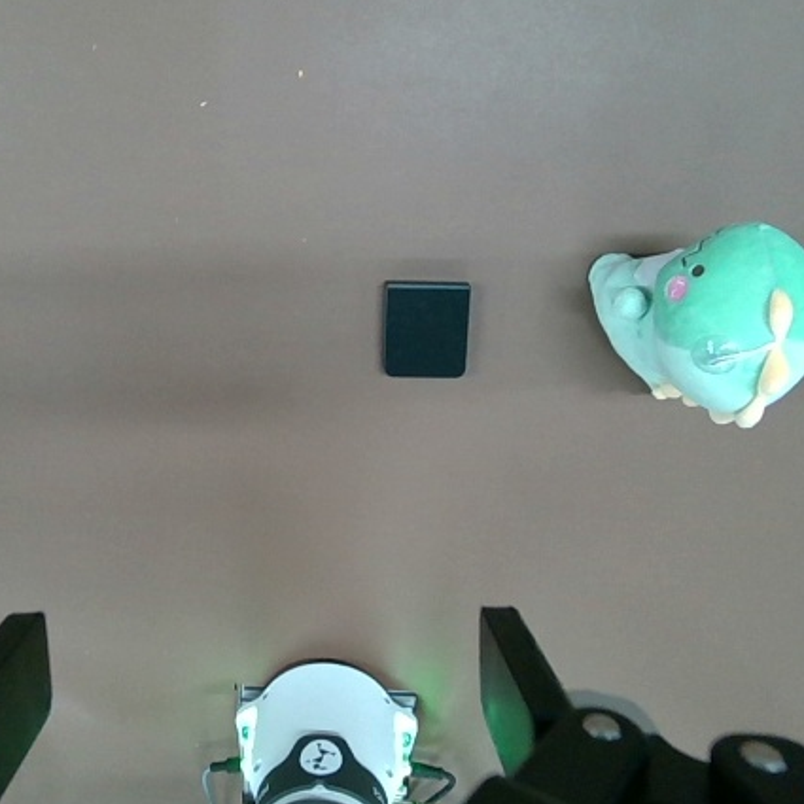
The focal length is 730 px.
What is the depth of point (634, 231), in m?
0.606
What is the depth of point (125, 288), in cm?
64.6
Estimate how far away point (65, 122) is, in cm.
60.8
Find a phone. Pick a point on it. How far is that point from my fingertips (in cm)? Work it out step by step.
Where the fingertips would meet: at (264, 623), depth ≈ 16.4 cm
Phone: at (424, 330), depth ≈ 63.0 cm
Forward = object depth − fingertip depth = 63.0 − 16.4 = 46.6 cm
Right of the fingertips ≈ 10.7 cm
Down from the fingertips ≈ -8.3 cm
Total distance = √(forward² + right² + down²) = √(46.6² + 10.7² + (-8.3)²) = 48.5 cm
